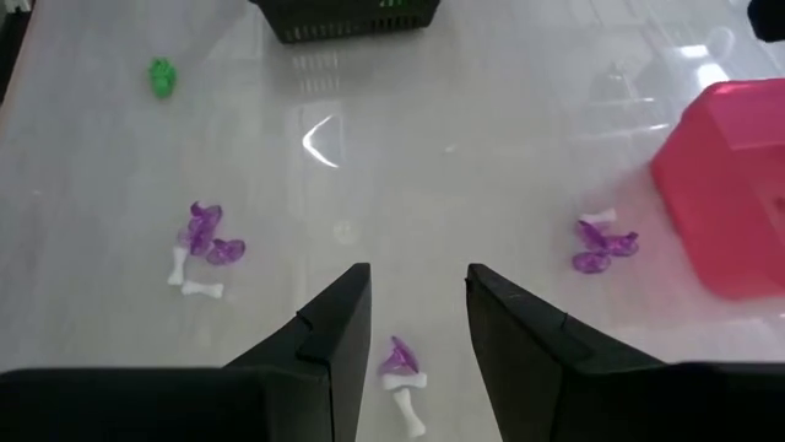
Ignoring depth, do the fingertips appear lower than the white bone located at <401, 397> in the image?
no

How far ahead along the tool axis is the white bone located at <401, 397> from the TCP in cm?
7.8 centimeters

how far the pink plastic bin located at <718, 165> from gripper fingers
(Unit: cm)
21.7 centimeters

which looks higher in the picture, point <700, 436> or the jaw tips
the jaw tips

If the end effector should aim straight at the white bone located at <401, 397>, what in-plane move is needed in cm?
left: 0.4 centimeters, down: 11.6 centimeters

